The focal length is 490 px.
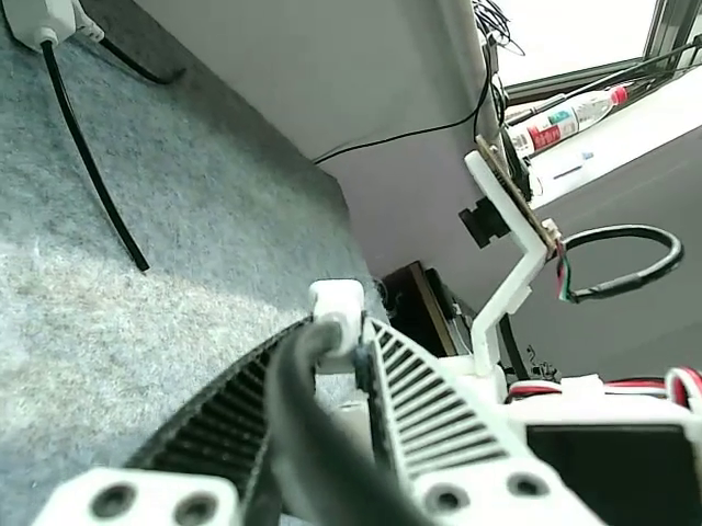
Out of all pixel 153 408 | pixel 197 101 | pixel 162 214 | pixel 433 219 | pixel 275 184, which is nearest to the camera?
pixel 153 408

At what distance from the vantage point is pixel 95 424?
0.197m

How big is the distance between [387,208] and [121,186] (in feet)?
2.077

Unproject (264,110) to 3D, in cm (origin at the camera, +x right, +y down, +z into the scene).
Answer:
(-10.1, -18.0, 57.8)

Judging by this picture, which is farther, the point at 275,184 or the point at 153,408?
the point at 275,184

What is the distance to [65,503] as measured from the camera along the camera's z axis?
0.068 meters

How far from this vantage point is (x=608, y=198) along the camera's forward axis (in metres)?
1.217

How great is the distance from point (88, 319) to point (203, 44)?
0.350 meters

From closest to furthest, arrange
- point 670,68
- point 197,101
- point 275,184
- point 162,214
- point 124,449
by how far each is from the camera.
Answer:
point 124,449
point 162,214
point 197,101
point 275,184
point 670,68

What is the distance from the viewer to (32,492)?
0.163 m

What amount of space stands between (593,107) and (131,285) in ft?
3.327

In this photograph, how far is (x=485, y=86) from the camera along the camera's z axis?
2.009ft

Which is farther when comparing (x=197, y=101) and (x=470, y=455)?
(x=197, y=101)

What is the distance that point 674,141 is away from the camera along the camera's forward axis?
3.670 feet

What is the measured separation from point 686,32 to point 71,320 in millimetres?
1297

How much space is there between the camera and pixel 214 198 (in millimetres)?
388

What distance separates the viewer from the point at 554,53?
1.072m

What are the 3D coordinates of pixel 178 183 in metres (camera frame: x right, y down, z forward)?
(-0.122, -0.057, 0.348)

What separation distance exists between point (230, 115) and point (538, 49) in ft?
2.634

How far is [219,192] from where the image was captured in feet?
1.319

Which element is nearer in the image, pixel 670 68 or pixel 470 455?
pixel 470 455

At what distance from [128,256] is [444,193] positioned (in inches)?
26.83

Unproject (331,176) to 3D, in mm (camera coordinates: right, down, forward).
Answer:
(-32, -143, 803)
